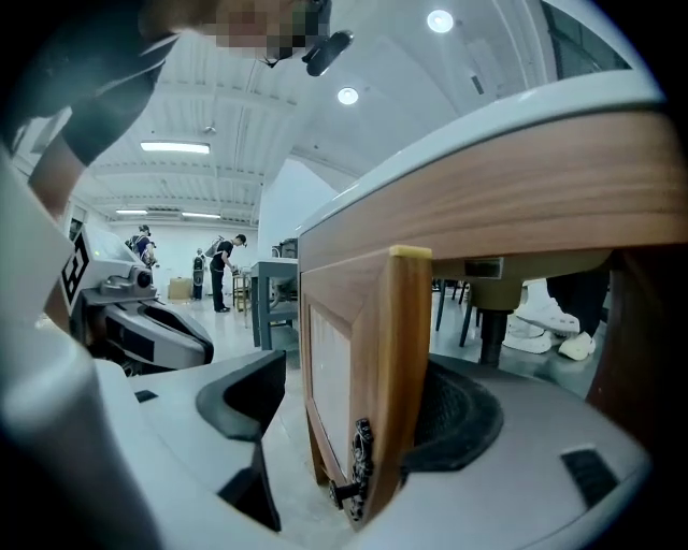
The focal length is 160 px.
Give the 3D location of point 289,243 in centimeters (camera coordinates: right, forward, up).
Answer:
(-88.9, 261.9, 44.0)

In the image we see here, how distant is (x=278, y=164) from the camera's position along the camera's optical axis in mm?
2478

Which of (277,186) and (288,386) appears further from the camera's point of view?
(277,186)

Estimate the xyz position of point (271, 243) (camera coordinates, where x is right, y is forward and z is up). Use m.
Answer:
(-1.364, 2.927, 0.501)

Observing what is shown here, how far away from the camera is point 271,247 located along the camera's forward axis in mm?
2919

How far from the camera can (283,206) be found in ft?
10.436

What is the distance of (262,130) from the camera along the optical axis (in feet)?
6.004

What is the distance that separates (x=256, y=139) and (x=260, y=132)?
0.527 feet

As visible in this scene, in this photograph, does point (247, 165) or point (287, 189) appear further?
point (287, 189)

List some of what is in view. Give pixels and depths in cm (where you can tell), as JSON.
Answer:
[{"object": "handle", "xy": [360, 461]}, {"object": "door", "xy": [400, 356], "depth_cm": 5.7}]

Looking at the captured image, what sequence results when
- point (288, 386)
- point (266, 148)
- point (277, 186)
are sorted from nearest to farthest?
point (288, 386) < point (266, 148) < point (277, 186)

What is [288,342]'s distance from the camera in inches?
42.85

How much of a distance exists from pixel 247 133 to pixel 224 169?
44.05 inches

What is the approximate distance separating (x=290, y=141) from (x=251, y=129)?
66.0 cm

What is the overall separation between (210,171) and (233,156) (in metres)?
0.673

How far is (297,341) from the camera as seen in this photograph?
1.123 meters

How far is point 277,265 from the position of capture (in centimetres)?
90.1

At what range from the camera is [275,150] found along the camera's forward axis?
2.179 m
